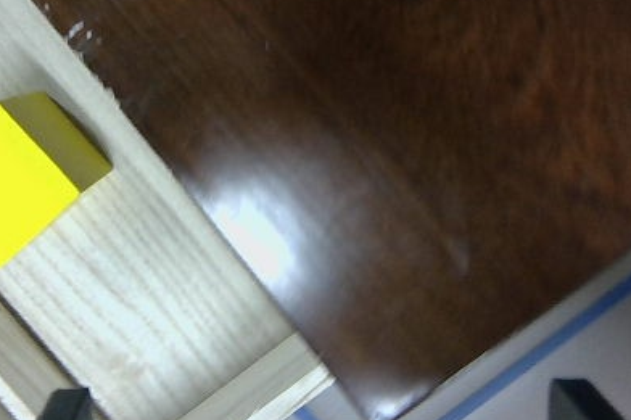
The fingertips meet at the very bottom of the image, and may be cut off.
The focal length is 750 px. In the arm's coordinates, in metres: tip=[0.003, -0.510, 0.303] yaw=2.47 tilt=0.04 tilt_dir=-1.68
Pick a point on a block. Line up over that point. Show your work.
Block: at (21, 163)
Spot straight below the gripper: (302, 277)
Error right in the picture: about -0.110 m
Error up in the picture: about 0.037 m
Picture right, in the arm's axes = (cos(yaw), sin(yaw)) = (cos(2.47), sin(2.47)) = (-0.783, 0.622)
Picture up, in the arm's axes = (-sin(yaw), cos(yaw)) = (-0.622, -0.783)
Move = error right * picture right + error up * picture up = -0.110 * (-0.783, 0.622) + 0.037 * (-0.622, -0.783) = (0.063, -0.097) m
New position = tip + move = (0.003, -0.510) + (0.063, -0.097) = (0.066, -0.607) m
Length of the move = sqrt(0.063^2 + (-0.097)^2) = 0.116 m
Lined up before moving (within 0.02 m)? 0.116 >= 0.02, so no
